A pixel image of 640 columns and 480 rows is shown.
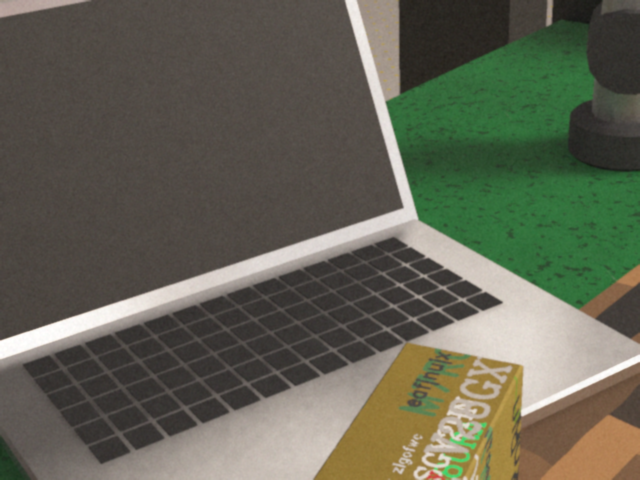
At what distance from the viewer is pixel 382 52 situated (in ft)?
11.231

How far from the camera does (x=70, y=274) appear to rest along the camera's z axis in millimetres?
672

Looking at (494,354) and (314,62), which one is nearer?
(494,354)

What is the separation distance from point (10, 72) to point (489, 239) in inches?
13.42

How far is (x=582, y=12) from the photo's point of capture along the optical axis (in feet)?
4.083

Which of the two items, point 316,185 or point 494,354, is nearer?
point 494,354

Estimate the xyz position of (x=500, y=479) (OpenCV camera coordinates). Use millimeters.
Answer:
(53, 70, 329)

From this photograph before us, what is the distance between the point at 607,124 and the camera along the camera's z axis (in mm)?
881

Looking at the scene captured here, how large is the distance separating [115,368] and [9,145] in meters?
0.146

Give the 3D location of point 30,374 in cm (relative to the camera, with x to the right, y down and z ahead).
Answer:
(-16.3, 7.6, 63.3)

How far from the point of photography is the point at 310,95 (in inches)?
29.89

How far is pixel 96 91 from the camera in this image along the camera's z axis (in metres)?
0.688

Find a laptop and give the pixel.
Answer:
(228, 246)

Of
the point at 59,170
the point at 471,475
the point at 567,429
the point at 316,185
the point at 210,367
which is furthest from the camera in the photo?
the point at 316,185

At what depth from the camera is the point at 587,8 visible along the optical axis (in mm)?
1239

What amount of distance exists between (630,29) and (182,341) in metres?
0.419

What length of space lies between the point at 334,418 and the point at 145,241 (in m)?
0.185

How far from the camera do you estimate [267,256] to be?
736 mm
